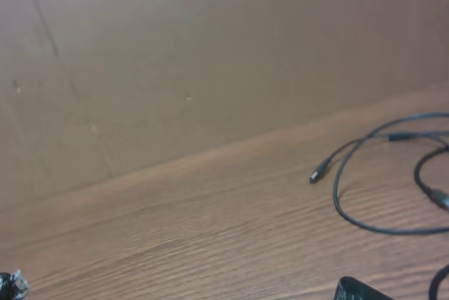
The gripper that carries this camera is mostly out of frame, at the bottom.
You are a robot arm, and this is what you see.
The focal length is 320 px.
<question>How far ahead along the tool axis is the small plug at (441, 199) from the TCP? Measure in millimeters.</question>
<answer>~211 millimeters.</answer>
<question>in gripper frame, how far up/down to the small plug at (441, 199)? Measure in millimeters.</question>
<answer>84 millimeters down.</answer>
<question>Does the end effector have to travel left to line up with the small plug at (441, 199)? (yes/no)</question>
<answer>No.</answer>
